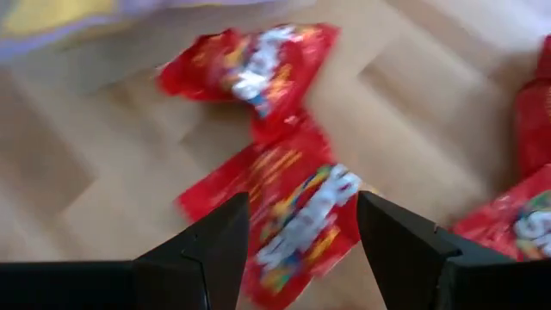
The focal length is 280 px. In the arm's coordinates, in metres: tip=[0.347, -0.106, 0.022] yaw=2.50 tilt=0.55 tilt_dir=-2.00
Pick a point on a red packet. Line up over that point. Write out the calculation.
Red packet: pixel (296, 207)
Going straight down, the gripper lands at: (309, 202)
Gap right in the picture ≈ -0.006 m
Gap up in the picture ≈ -0.002 m
Picture right, in the arm's axes = (cos(yaw), sin(yaw)) = (cos(2.50), sin(2.50)) = (-0.801, 0.598)
Picture up, in the arm's axes = (-sin(yaw), cos(yaw)) = (-0.598, -0.801)
Move = gap right × picture right + gap up × picture up = -0.006 × (-0.801, 0.598) + (-0.002) × (-0.598, -0.801) = (0.006, -0.002) m
Goal = tip + move = (0.347, -0.106) + (0.006, -0.002) = (0.353, -0.108) m
Distance to move = √(0.006² + (-0.002)²) = 0.006 m
Lined up to begin with (within 0.02 m)? 0.006 < 0.02, so yes
